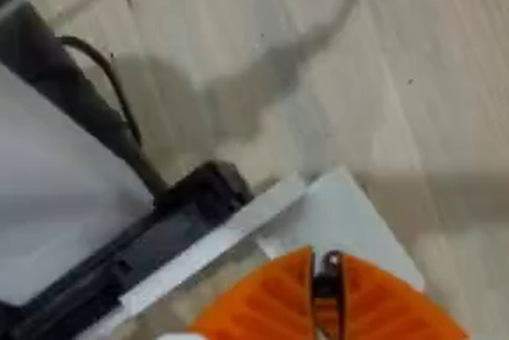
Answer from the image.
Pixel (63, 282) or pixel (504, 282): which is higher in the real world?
Pixel (63, 282).
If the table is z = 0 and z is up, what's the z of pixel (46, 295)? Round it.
~20 cm.
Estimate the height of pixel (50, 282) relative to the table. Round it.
~20 cm.
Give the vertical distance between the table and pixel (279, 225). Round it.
~18 cm.
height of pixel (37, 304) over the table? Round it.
~20 cm.
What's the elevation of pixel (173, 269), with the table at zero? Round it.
~20 cm.
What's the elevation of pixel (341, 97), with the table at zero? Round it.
~0 cm.
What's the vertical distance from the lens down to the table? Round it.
~40 cm.
